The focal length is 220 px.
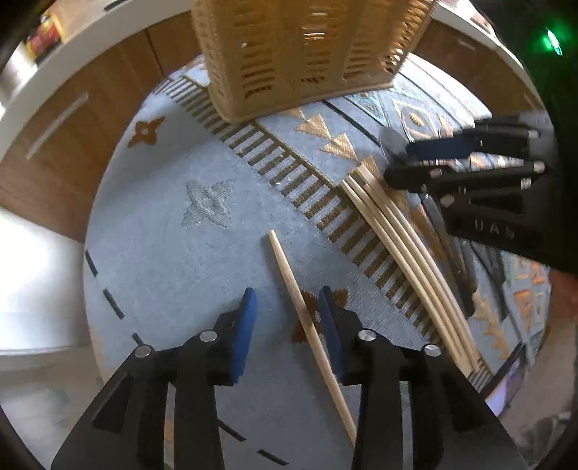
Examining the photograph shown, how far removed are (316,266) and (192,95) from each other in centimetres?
18.6

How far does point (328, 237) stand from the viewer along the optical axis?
0.138 m

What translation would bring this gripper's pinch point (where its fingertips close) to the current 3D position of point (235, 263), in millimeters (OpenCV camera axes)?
(-32, -21, 1)

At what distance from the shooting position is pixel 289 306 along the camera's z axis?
12.8 cm

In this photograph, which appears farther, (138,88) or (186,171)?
(138,88)

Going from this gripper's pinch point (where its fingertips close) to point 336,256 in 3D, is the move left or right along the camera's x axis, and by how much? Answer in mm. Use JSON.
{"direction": "right", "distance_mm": 30}

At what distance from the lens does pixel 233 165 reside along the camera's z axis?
0.145 metres

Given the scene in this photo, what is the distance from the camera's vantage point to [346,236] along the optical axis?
0.456ft

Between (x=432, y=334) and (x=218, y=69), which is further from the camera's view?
(x=432, y=334)

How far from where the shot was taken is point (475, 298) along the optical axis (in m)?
0.135

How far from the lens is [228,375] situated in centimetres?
6.2

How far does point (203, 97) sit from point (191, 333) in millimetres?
190

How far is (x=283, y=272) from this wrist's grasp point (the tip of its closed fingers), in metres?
0.016

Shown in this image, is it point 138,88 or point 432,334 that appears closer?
point 432,334

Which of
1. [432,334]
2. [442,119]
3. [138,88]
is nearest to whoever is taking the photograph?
[432,334]

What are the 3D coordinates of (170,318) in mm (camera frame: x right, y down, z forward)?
(-75, 50, 121)

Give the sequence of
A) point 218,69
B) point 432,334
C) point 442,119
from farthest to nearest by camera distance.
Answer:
point 442,119 > point 432,334 > point 218,69

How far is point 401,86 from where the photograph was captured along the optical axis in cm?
18.0

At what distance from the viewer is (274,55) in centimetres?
10.5

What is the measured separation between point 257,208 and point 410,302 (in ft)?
0.398

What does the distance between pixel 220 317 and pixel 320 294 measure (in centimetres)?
5.3

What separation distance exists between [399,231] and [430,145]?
0.238ft

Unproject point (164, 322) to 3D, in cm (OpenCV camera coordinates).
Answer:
(-7.9, 5.3, 12.0)

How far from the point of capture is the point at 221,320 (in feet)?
0.302

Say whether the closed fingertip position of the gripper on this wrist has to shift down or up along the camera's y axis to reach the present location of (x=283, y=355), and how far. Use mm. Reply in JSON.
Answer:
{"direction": "down", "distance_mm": 35}

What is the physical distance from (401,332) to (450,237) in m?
0.086

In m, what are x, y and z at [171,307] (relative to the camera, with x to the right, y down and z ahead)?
(-0.074, 0.043, 0.123)
